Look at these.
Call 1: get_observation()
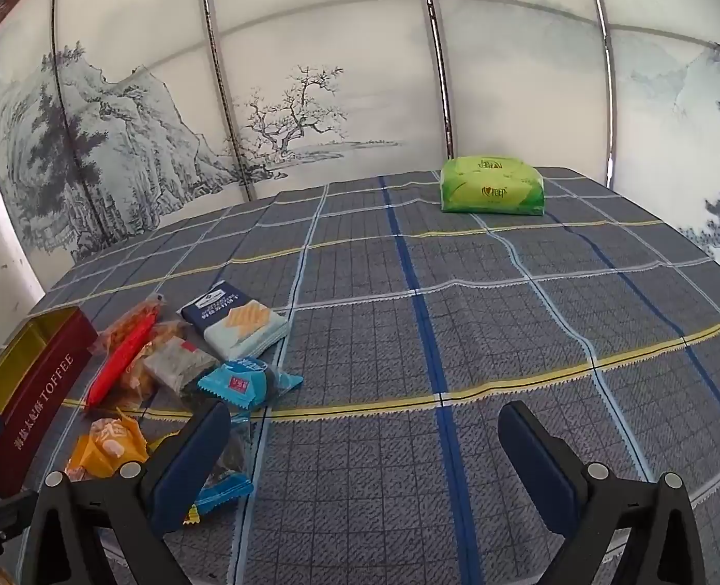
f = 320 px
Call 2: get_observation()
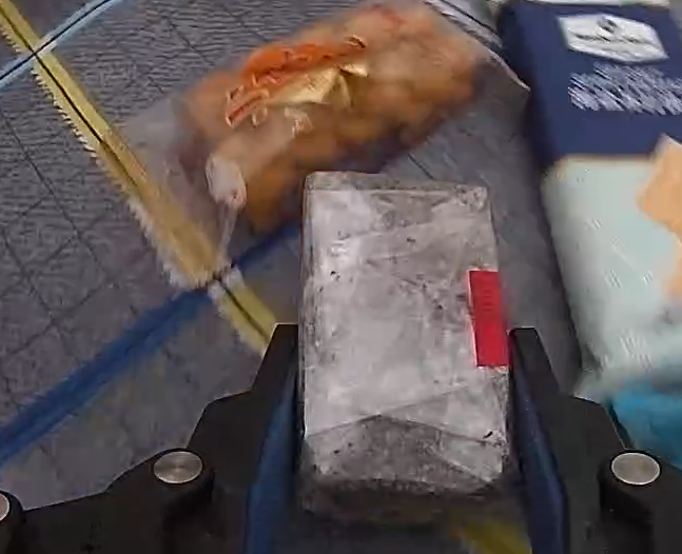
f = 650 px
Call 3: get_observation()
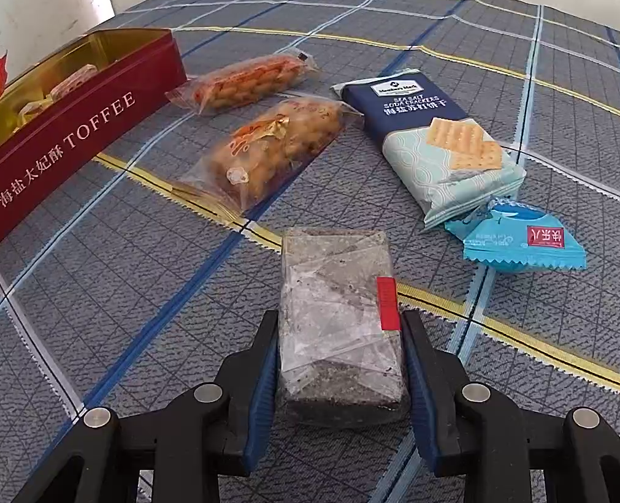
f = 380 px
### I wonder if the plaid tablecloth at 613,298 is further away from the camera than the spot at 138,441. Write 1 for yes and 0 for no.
1

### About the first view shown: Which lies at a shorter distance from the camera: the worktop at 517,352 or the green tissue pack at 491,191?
The worktop.

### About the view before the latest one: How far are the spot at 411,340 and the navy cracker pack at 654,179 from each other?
7.5cm.

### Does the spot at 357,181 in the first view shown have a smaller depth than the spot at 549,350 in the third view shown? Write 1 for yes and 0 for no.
0

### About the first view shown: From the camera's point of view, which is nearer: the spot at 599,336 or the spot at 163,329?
The spot at 599,336.

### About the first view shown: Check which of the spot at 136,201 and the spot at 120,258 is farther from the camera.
The spot at 136,201.

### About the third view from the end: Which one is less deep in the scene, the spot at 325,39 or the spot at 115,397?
The spot at 115,397.

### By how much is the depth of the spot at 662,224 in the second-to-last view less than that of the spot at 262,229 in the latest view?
3.8cm.

